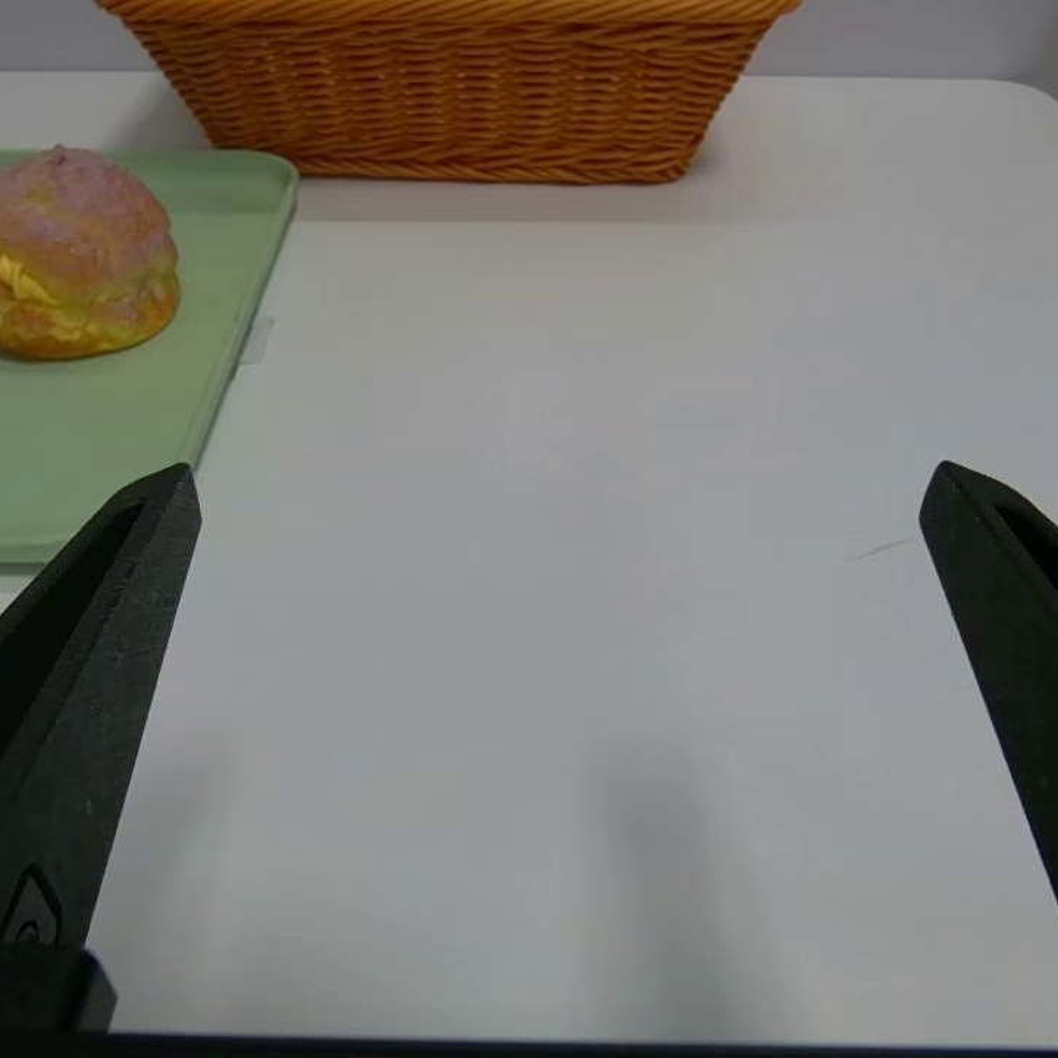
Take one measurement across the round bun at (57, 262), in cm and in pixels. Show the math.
Real size ≈ 6.9 cm
Opposite edges: (35, 155), (77, 356)
Size in the image = √((77 − 35)² + (356 − 155)²) = 205 px
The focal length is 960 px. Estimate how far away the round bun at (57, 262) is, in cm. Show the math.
Depth = focal length × real size ÷ size in the image = 960 × 6.9 ÷ 205 = 32.3 cm
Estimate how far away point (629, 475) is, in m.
0.292
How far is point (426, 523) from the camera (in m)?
0.276
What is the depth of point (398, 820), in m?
0.206
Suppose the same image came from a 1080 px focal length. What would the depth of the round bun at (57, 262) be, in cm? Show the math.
Depth = focal length × real size ÷ size in the image = 1080 × 6.9 ÷ 205 = 36.4 cm
